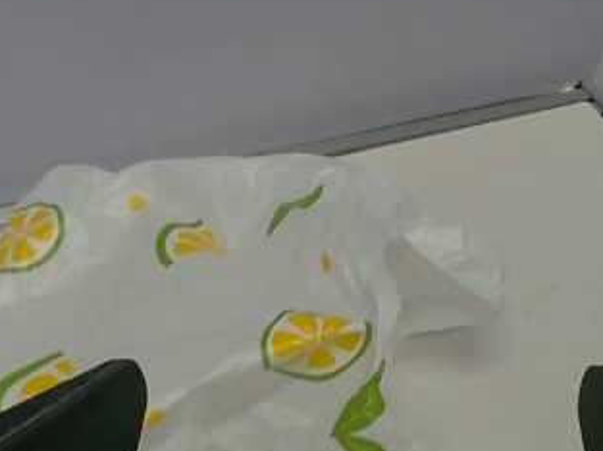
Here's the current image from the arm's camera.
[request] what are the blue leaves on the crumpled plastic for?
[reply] The leaves printed on it are green, not blue, and they look purely decorative.
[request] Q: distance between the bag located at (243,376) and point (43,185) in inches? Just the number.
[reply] 8.8
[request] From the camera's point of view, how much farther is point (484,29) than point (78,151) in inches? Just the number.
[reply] 4.8
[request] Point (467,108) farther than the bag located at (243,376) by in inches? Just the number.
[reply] 20.8
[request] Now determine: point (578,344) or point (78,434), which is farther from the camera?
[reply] point (578,344)
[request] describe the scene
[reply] A crumpled whitish plastic bag with a printed citrus and leaf pattern lies on a white surface. A plain grey panel rises behind it, with a grey strip along the edge where they meet. Dark gripper fingertips poke in at the lower left and right.
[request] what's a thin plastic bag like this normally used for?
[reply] It's normally used for carrying or holding things, such as groceries or trash.
